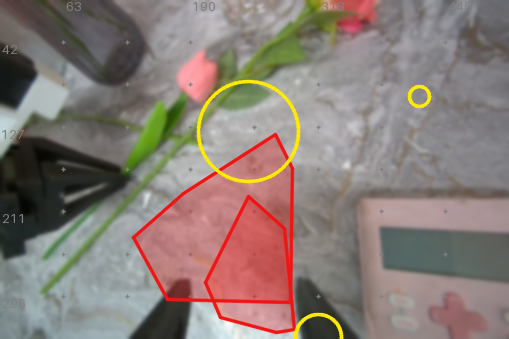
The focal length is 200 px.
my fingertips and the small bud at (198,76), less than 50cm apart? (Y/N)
Y
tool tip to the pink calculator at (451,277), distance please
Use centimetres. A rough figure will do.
approx 12cm
